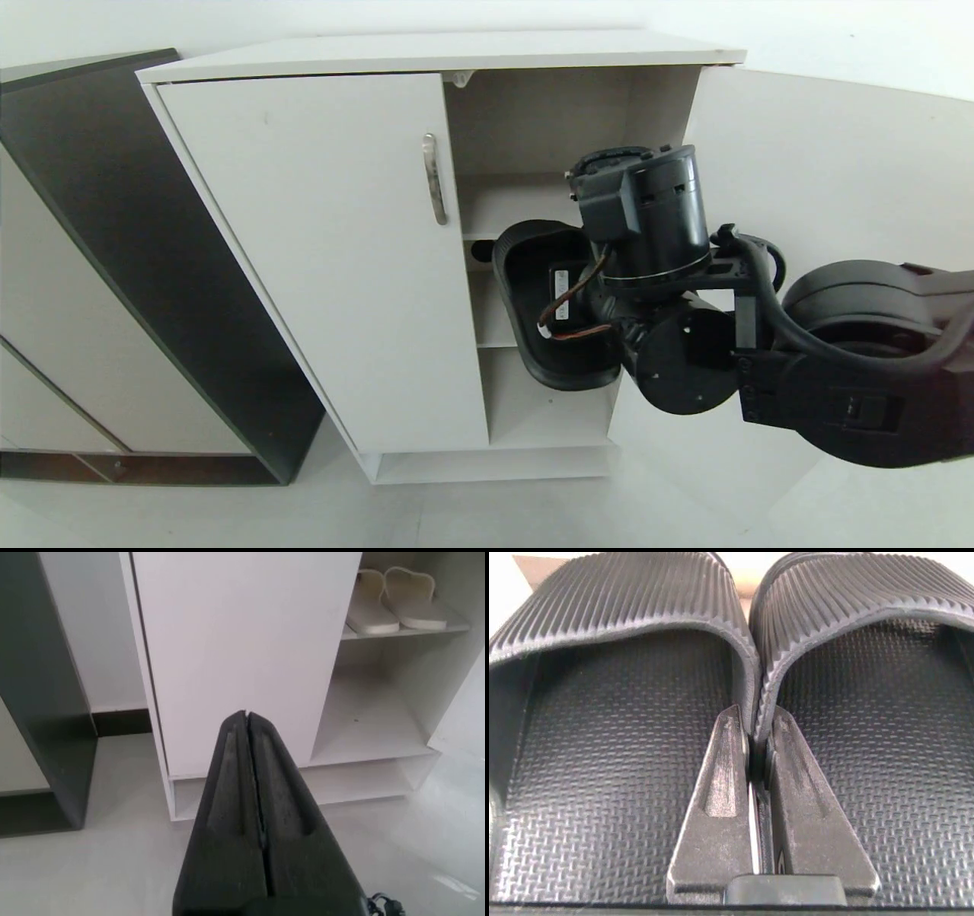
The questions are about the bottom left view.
Q1. Tell me how far it is between the spot at 82,915 and the spot at 204,672.
[A] 18.4 cm [B] 29.6 cm [C] 11.5 cm [D] 47.5 cm
A1. D

Q2. For the log: distance between the spot at 9,733 and the spot at 471,770?
[A] 197.6 cm [B] 92.0 cm
A2. B

Q3. I need to know which of the spot at 163,713 and the spot at 92,788 is farther from the camera.
[A] the spot at 92,788 [B] the spot at 163,713
A3. A

Q4. Compare the depth of the spot at 471,770 and the spot at 204,672. Which is farther?
[A] the spot at 471,770 [B] the spot at 204,672
A4. A

Q5. the spot at 9,733 vs the spot at 82,915, which is further away
[A] the spot at 82,915 [B] the spot at 9,733
A5. A

